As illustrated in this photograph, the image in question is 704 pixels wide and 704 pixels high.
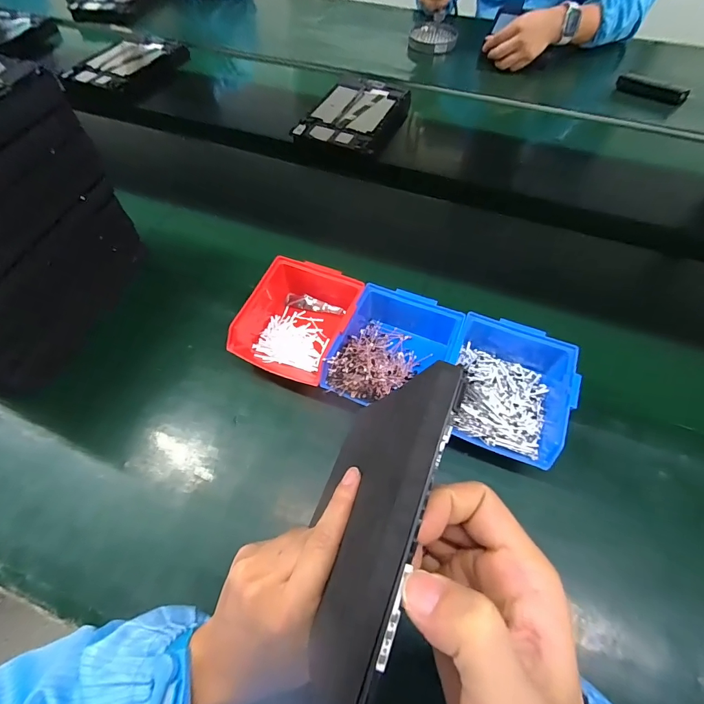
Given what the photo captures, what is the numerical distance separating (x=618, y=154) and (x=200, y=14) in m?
1.237

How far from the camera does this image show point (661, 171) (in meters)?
0.978

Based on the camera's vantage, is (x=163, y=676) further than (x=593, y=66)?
No

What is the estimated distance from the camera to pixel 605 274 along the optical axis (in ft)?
3.789

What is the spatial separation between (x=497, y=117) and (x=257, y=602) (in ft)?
4.274

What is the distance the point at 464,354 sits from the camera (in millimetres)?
463

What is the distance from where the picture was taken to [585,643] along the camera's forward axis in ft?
1.115

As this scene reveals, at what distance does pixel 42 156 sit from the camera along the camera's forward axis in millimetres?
375

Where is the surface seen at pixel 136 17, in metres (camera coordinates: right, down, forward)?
(-0.542, -0.840, 0.976)

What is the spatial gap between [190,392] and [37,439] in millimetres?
169

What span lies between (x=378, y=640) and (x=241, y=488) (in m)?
0.284

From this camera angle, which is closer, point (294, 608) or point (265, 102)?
point (294, 608)

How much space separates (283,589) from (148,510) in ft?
0.789

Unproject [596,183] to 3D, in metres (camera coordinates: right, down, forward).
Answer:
(0.720, -0.497, 1.145)

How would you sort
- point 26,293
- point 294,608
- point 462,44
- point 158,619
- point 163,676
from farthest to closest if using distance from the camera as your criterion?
1. point 462,44
2. point 26,293
3. point 158,619
4. point 163,676
5. point 294,608

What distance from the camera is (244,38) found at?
1201 mm

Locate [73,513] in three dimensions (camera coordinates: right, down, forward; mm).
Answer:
(-282, 163, 393)

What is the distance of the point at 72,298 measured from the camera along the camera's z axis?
1.484 feet

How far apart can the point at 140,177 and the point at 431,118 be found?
90.1cm

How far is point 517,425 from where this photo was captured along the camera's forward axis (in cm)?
41.2

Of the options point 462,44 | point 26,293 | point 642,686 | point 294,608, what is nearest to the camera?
point 294,608

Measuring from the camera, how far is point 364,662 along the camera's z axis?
0.487ft

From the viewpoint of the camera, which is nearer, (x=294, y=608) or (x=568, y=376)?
(x=294, y=608)
